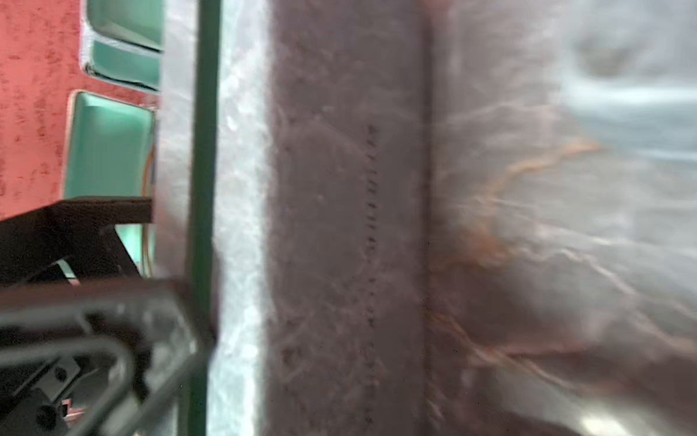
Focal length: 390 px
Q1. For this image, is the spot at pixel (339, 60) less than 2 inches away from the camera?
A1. No.

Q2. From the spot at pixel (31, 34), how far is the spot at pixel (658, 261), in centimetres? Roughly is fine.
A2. 69 centimetres.

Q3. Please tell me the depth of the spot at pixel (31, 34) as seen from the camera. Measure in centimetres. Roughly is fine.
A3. 53 centimetres.

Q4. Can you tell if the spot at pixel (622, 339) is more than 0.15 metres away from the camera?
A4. No.

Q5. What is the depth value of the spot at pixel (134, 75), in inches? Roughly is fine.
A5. 13 inches.

